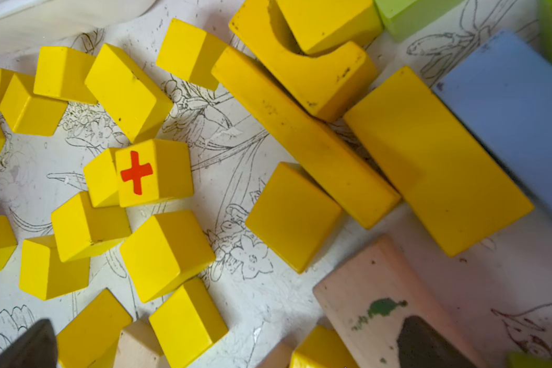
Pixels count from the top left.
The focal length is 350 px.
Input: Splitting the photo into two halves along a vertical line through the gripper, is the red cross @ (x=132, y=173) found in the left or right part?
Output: left
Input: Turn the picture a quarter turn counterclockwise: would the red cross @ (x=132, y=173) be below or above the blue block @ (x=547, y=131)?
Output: below
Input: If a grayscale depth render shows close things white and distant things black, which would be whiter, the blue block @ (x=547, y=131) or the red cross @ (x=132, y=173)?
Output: the blue block
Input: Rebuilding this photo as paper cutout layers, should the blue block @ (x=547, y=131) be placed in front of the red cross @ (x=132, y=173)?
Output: yes
